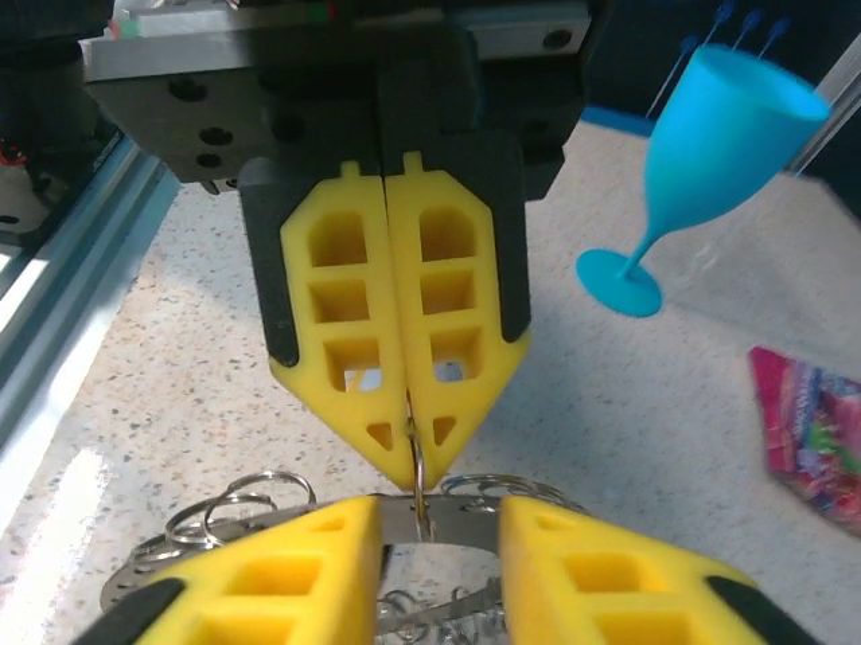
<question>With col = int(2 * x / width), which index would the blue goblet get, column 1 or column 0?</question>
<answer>Column 1</answer>
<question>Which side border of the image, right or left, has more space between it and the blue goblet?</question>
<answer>Left</answer>
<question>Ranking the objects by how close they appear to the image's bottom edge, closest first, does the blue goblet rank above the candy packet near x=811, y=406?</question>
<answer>No</answer>
